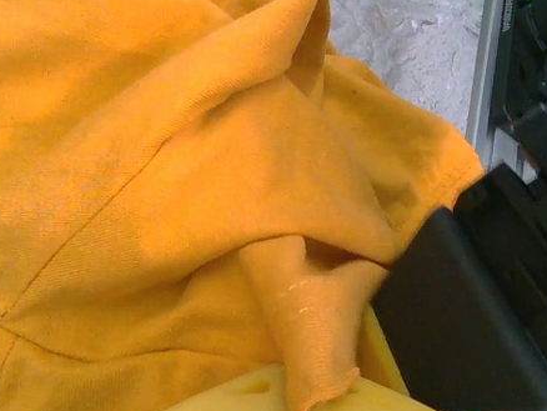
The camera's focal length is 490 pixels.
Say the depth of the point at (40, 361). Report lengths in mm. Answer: 126 mm
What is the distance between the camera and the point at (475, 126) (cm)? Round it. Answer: 29 cm
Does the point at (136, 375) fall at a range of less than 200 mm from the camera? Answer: yes
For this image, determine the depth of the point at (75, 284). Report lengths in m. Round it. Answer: 0.12 m
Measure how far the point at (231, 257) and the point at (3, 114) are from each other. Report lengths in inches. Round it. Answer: 3 in
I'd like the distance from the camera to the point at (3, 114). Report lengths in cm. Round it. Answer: 13 cm
